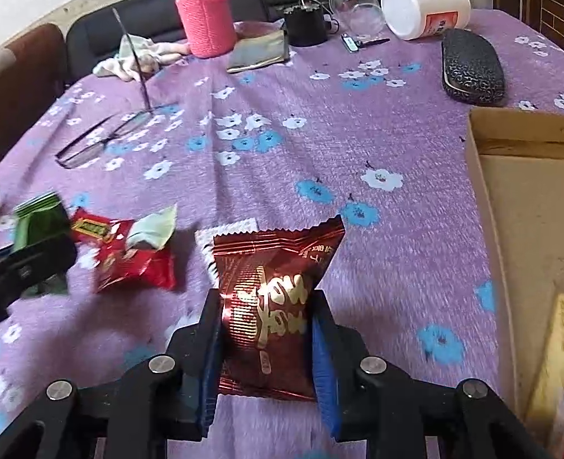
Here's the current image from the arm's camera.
camera to point (301, 364) distance pls
In mm, please. A rough figure will do.
=> Approximately 108 millimetres
Measure the open cardboard box at pixel (547, 204) to the dark red foil packet at pixel (273, 277), straight line. In mm, please. A rough figure will do.
=> Approximately 197 millimetres
What's the z-distance of the dark red foil packet at pixel (273, 277) from the camera? In mm, please. A rough figure will do.
=> Approximately 109 millimetres
What's the extra depth of the open cardboard box at pixel (547, 204) beyond point (381, 403)? In mm, please. A rough figure will do.
=> Approximately 111 millimetres
How much farther off is point (183, 70) than point (214, 350)? In mm, please. A rough figure will do.
=> Approximately 370 millimetres
What distance is point (264, 119) from the camera at? In mm, please. A rough figure will do.
=> Approximately 292 millimetres
distance from camera to point (59, 47)? In mm, please. A rough figure will do.
=> Approximately 1288 millimetres
